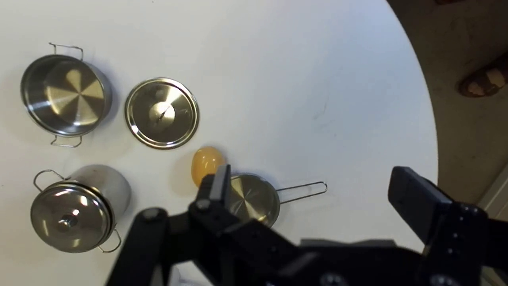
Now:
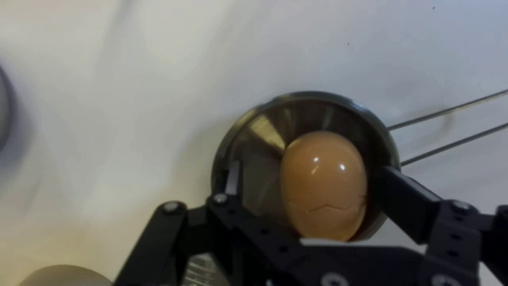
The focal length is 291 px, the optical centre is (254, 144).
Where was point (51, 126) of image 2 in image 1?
[148, 201]
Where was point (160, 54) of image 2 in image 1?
[189, 171]
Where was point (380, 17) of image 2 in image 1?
[268, 150]
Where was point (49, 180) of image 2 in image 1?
hidden
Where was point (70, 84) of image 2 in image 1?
[155, 185]
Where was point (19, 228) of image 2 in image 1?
hidden
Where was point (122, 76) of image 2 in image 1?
[175, 180]
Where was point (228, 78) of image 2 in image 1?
hidden
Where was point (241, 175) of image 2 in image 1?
on the gripper
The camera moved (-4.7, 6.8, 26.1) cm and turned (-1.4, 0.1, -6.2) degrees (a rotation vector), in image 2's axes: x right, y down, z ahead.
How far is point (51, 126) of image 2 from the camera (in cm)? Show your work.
In image 1: (148, 201)
Lens distortion: small
Without the rotation = (148, 201) rotated by (1.4, -0.1, 6.2) degrees = (143, 182)
Disparity in x = 143 - 51 = 92 px
Pixels from centre = 143 - 254 = -111 px
Depth = (focal length · move right - pixels from centre · move ahead) / disparity = (291 · (-4.7) - (-111) · 26.1) / 92 = (-1367.7 - (-2897.1)) / 92 = 1529.4 / 92 = 16.6 cm
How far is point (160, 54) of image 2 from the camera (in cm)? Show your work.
In image 1: (189, 171)
Lens distortion: small
Without the rotation = (189, 171) rotated by (1.4, -0.1, 6.2) degrees = (186, 157)
Disparity in y = 157 - 54 = 103 px
Pixels from centre = 157 - 144 = 13 px
Depth = (focal length · move down - pixels from centre · move ahead) / disparity = (291 · 6.8 - 13 · 26.1) / 103 = (1978.8 - 339.3) / 103 = 1639.5 / 103 = 15.9 cm
